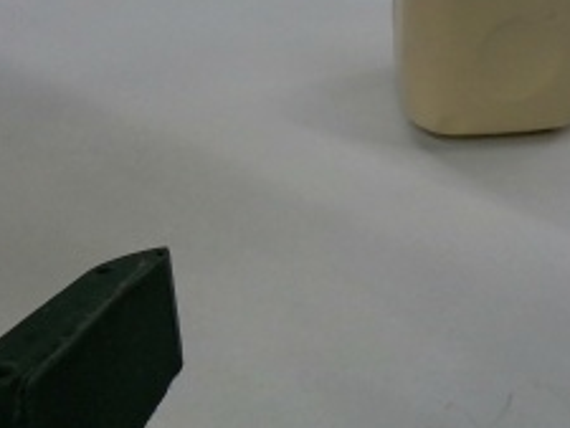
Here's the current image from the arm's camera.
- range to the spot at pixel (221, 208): 22 cm.
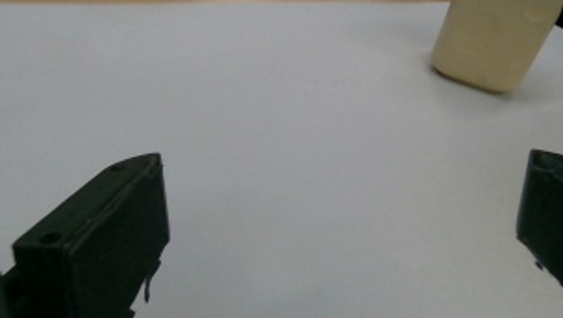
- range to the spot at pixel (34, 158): 22 cm.
